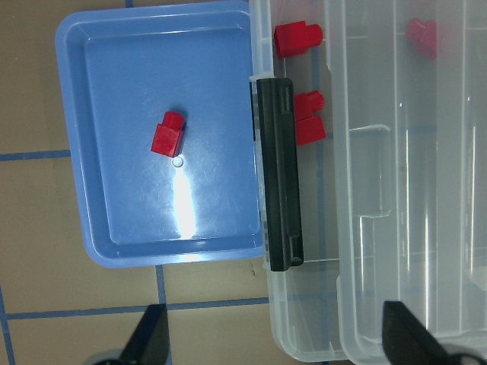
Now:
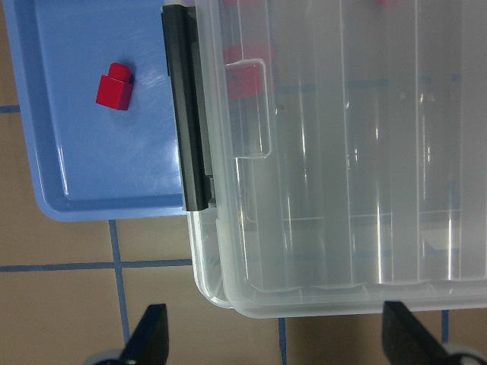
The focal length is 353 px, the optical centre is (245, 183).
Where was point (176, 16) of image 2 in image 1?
[271, 89]
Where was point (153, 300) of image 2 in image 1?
[196, 341]
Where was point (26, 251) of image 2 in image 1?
[67, 296]
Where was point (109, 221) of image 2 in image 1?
[157, 266]
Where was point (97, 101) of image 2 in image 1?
[152, 149]
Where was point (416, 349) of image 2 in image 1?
on the gripper
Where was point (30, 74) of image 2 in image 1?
[81, 122]
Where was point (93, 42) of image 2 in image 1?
[145, 90]
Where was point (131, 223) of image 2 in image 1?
[177, 266]
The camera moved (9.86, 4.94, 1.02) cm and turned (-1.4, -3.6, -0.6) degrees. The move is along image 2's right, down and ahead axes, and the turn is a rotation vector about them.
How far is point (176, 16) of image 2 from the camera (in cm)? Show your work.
Match in image 1: (271, 89)
Lens distortion: small
Corrected for the turn = (271, 89) rotated by (1.4, 3.6, 0.6) degrees = (295, 79)
Parallax in x = 295 − 176 = 119 px
Pixels from centre = 295 − 245 = 50 px
Depth = (focal length × move right − pixels from centre × move ahead) / parallax = (353 × 9.86 − 50 × 1.02) / 119 = (3480.58 − 51) / 119 = 3429.58 / 119 = 28.8 cm
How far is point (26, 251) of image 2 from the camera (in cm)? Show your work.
Match in image 1: (67, 296)
Lens distortion: small
Corrected for the turn = (67, 296) rotated by (1.4, 3.6, 0.6) degrees = (94, 282)
Parallax in x = 94 − 26 = 68 px
Pixels from centre = 94 − 245 = -151 px
Depth = (focal length × move right − pixels from centre × move ahead) / parallax = (353 × 9.86 − (-151) × 1.02) / 68 = (3480.58 − (-154.02)) / 68 = 3634.6 / 68 = 53.4 cm
